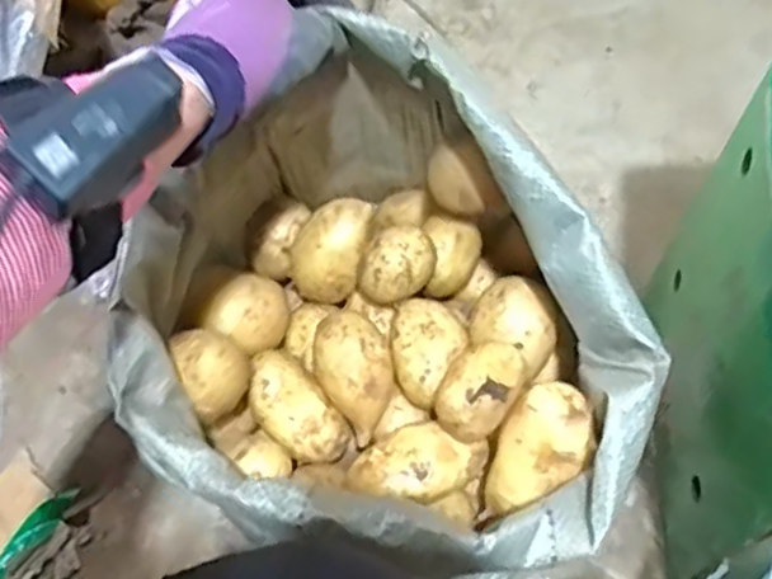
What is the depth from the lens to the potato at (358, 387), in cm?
50.7
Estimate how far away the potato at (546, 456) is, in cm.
48.2
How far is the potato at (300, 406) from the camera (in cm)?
51.5
